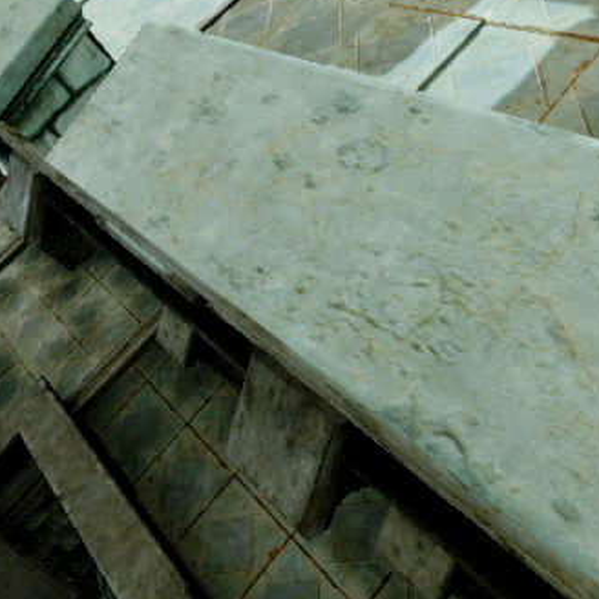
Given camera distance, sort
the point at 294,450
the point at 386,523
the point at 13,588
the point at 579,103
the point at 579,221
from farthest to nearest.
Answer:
the point at 13,588 > the point at 386,523 > the point at 579,103 > the point at 294,450 > the point at 579,221

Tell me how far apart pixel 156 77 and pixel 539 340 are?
1.51 m

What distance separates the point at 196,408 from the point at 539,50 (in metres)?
7.39

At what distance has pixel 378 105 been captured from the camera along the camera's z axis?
4.22 ft

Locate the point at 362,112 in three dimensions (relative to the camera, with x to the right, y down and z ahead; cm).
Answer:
(15, -42, 131)

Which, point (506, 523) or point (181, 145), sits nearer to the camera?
point (506, 523)

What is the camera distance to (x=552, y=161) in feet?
3.22

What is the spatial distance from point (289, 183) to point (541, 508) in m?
0.87

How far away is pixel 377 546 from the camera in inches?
171

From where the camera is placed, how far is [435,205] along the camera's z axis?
109 centimetres

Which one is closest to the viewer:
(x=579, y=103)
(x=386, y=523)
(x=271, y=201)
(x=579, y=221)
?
(x=579, y=221)

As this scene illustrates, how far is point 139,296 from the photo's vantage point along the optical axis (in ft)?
37.0

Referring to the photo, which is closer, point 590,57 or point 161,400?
point 590,57

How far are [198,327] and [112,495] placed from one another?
5.92m

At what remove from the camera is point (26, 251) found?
45.9 feet

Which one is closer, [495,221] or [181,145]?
[495,221]

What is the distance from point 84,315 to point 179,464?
4.25 m

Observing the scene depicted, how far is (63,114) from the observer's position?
288 cm

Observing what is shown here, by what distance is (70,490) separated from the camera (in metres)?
8.59

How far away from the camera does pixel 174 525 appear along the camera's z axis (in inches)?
327

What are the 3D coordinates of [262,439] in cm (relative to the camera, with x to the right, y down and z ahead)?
(-15, 63, 267)

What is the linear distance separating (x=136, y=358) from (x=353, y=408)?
9876 millimetres

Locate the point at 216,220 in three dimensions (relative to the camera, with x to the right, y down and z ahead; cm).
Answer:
(-19, -19, 145)
